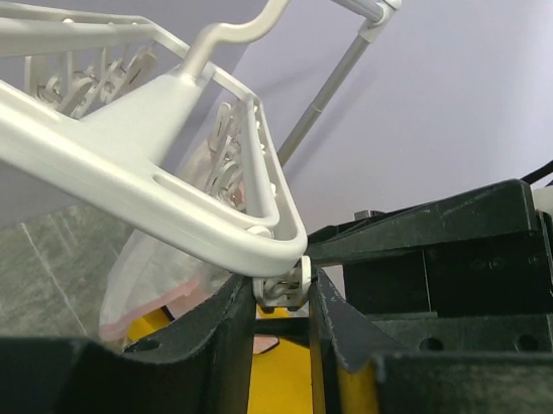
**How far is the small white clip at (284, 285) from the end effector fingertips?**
around 5 millimeters

